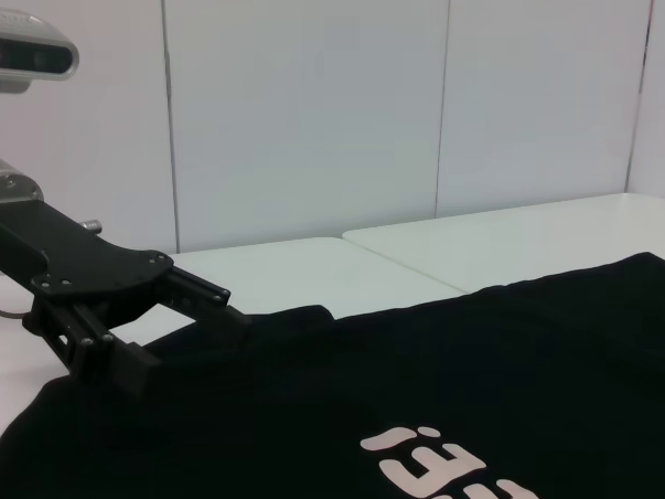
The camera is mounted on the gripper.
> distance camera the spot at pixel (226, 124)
80.2 cm
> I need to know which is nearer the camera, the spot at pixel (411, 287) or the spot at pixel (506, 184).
The spot at pixel (411, 287)
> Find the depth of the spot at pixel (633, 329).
57.6 cm
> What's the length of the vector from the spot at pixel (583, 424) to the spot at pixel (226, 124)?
54.1 cm
